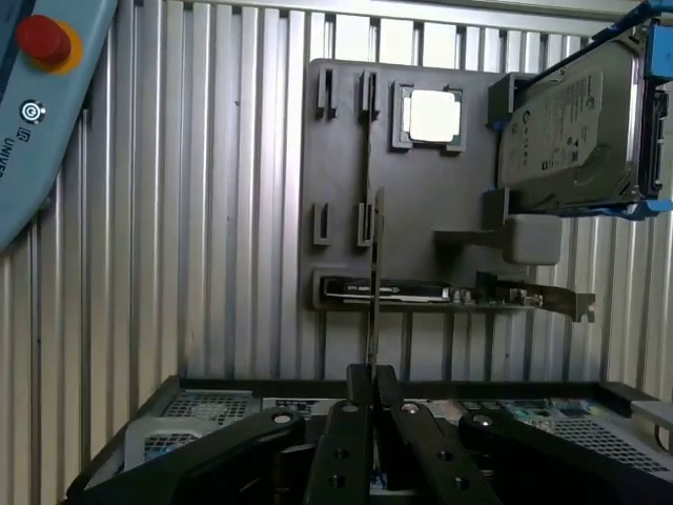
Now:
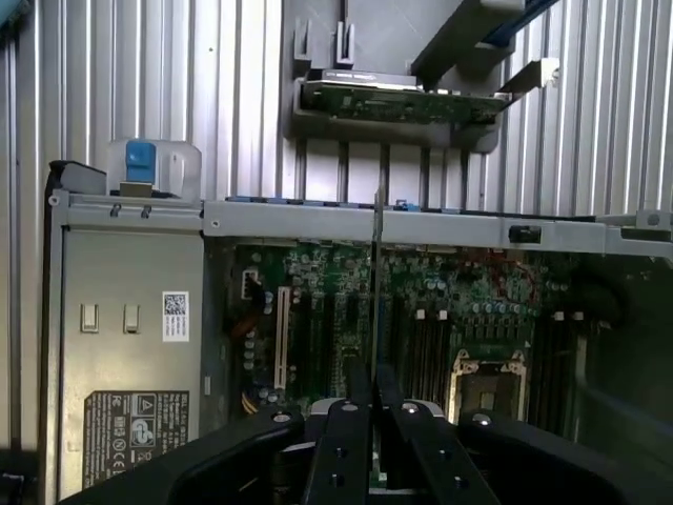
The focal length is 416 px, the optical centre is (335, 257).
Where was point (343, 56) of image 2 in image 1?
[364, 237]
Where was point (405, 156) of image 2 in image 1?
[428, 321]
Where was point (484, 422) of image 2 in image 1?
on the gripper
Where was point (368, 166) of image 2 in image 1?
[390, 332]
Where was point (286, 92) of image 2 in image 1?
[305, 265]
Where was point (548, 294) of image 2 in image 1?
hidden
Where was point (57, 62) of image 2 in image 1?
[76, 246]
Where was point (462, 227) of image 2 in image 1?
out of view
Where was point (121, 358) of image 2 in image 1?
out of view
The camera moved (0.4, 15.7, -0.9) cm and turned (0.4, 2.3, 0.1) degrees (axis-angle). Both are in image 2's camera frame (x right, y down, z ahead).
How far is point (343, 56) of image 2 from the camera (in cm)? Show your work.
Same point in image 1: (364, 237)
Lens distortion: small
Without the rotation = (364, 237) rotated by (-0.4, -2.3, -0.1) degrees = (347, 240)
Disparity in y = 240 − 56 = 184 px
Pixels from centre = 240 − 257 = -17 px
Depth = (focal length × move down − pixels from centre × move ahead) / disparity = (416 × 15.7 − (-17) × (-0.9)) / 184 = (6531.2 − 15.3) / 184 = 6515.9 / 184 = 35.4 cm
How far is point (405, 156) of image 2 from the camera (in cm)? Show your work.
Same point in image 1: (428, 321)
Lens distortion: small
Without the rotation = (428, 321) rotated by (-0.4, -2.3, -0.1) degrees = (411, 323)
Disparity in y = 323 − 156 = 167 px
Pixels from centre = 323 − 257 = 66 px
Depth = (focal length × move down − pixels from centre × move ahead) / disparity = (416 × 15.7 − 66 × (-0.9)) / 167 = (6531.2 − (-59.4)) / 167 = 6590.6 / 167 = 39.5 cm
